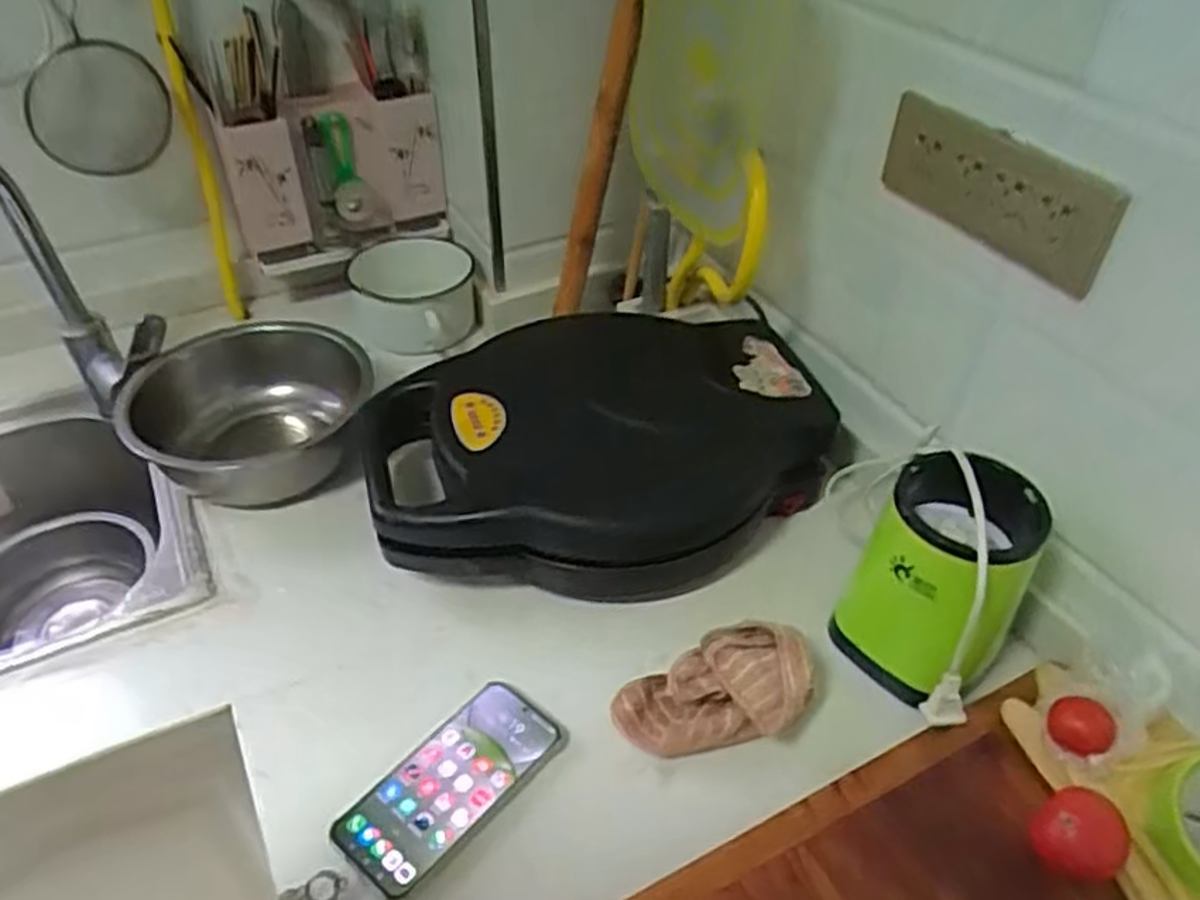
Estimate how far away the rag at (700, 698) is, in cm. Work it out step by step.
Opposite edges: (611, 712), (813, 667)
True size ≈ 15.3 cm
Apparent size = sqrt((813 - 611)^2 + (712 - 667)^2) = 207 px
Focal length ≈ 860 px
Distance = focal length * true size / apparent size = 860 * 15.3 / 207 = 63.6 cm
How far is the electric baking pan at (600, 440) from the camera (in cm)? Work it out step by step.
Opposite edges: (358, 449), (835, 449)
True size ≈ 43.8 cm
Apparent size = 835 - 358 = 477 px
Distance = focal length * true size / apparent size = 860 * 43.8 / 477 = 79.0 cm
